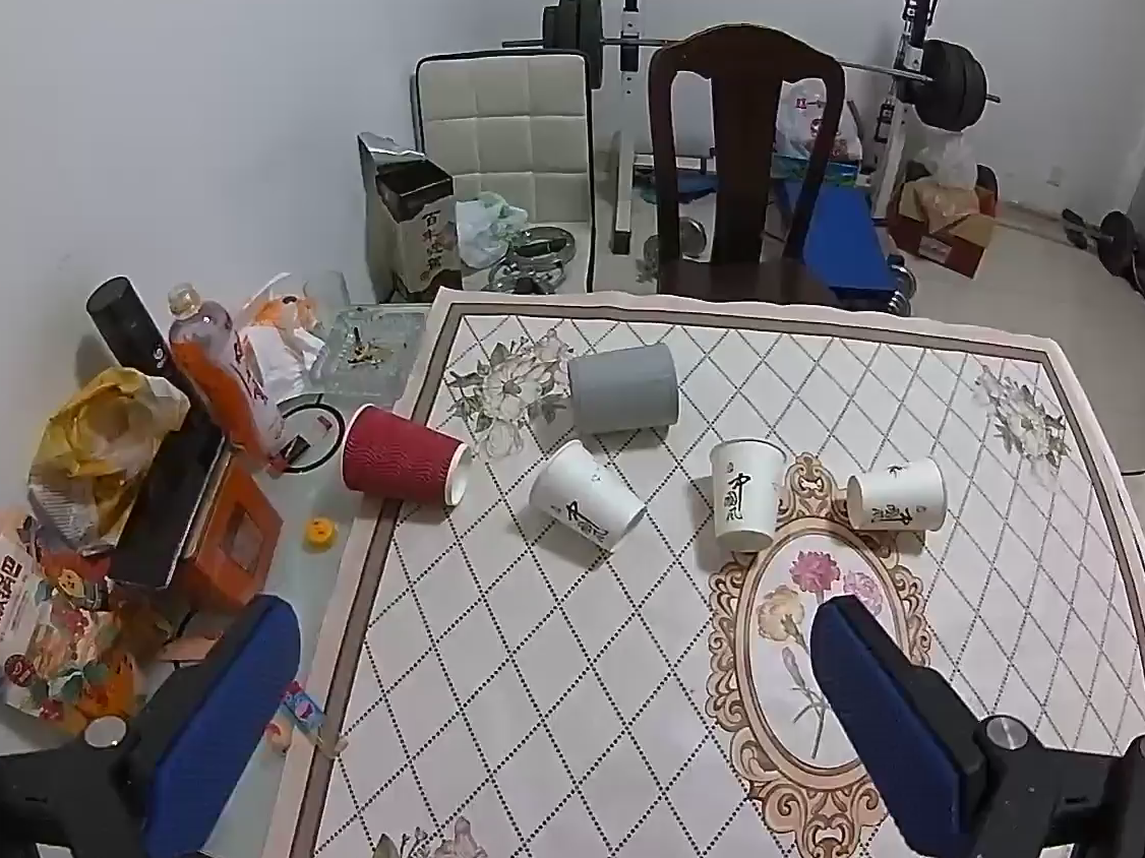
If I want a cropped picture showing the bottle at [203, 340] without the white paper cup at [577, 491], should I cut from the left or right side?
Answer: right
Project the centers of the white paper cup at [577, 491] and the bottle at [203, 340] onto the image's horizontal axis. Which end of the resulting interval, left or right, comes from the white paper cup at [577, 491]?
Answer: right
